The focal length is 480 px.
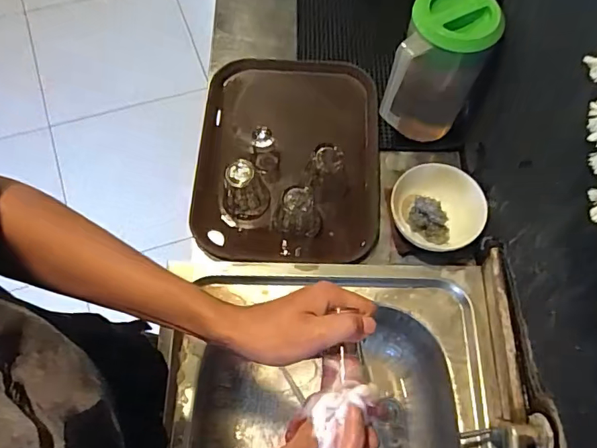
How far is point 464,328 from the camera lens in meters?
0.708

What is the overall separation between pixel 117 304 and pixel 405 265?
474mm

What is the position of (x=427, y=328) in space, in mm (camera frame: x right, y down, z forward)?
(197, 160, 711)

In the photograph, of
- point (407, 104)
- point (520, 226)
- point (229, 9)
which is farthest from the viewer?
point (229, 9)

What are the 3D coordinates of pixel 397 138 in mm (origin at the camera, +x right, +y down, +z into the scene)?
(181, -151, 879)

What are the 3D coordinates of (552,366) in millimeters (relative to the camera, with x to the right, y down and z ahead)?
(299, 168, 541)

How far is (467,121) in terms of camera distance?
860mm

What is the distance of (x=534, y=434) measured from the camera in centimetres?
53.2

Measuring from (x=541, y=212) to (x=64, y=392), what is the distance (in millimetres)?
559

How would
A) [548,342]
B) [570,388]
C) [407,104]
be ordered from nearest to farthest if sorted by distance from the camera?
[570,388]
[548,342]
[407,104]

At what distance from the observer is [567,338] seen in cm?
51.7

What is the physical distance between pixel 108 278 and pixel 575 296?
0.470 metres

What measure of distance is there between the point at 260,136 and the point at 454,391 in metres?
0.494

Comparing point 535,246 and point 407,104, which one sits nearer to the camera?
point 535,246

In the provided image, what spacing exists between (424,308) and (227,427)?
367 millimetres

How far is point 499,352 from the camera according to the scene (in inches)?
25.88

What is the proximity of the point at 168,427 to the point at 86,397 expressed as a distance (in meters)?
0.285

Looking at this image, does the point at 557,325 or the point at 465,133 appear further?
the point at 465,133

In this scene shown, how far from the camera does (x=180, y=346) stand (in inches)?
27.33

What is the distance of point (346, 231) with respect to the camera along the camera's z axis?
0.788m

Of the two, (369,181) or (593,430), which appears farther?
(369,181)

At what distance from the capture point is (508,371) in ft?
2.046

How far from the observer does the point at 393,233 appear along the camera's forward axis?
2.613 feet
